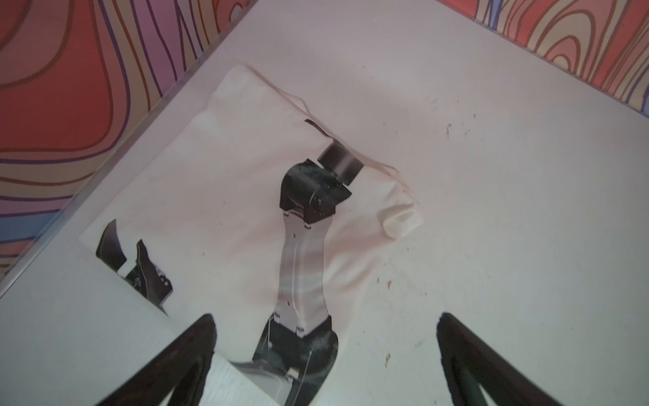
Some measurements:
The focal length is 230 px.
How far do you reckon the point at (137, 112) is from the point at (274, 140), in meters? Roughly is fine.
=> 0.19 meters
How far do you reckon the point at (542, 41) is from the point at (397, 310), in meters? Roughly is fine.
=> 0.47 meters
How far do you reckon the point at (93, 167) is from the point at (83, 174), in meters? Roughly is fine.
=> 0.01 meters
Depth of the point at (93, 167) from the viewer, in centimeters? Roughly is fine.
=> 27 centimeters
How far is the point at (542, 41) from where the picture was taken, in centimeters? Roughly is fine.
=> 37 centimeters
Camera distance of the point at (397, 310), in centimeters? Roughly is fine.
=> 23 centimeters
